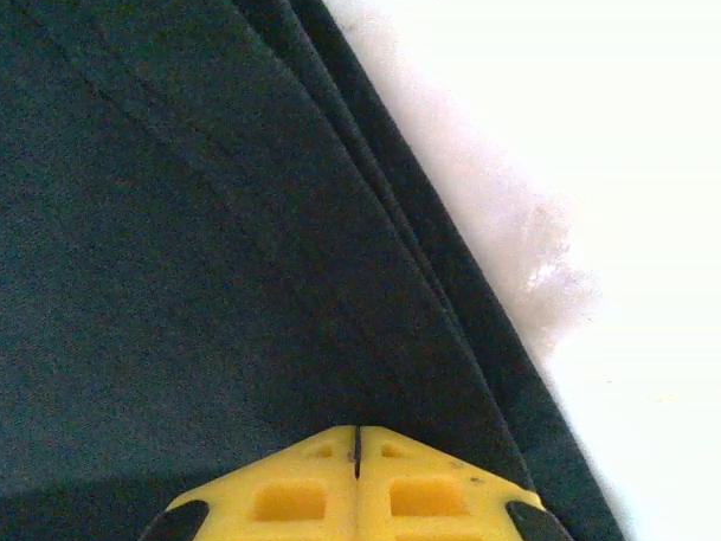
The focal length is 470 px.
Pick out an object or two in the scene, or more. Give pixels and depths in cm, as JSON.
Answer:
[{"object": "black t-shirt", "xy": [156, 248], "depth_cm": 8.6}]

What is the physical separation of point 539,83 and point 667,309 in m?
0.052

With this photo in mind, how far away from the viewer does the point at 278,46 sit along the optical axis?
73mm

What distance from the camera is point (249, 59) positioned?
0.072 metres

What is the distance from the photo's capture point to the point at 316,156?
0.252 ft

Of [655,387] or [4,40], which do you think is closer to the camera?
[4,40]

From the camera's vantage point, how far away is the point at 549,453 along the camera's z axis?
0.102 metres

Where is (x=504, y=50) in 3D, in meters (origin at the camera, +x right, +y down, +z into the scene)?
(0.024, -0.036, 0.076)

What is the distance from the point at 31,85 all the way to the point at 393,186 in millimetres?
64

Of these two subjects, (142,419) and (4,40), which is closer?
(4,40)

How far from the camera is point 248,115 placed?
75 mm

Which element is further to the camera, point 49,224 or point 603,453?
point 603,453

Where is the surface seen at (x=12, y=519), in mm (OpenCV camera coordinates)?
(-86, 61, 112)

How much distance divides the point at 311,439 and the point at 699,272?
0.260 feet

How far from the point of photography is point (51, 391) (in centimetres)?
10.0

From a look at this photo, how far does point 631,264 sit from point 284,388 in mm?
72

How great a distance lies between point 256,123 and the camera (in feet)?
0.248

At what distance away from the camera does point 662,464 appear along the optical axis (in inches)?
4.20
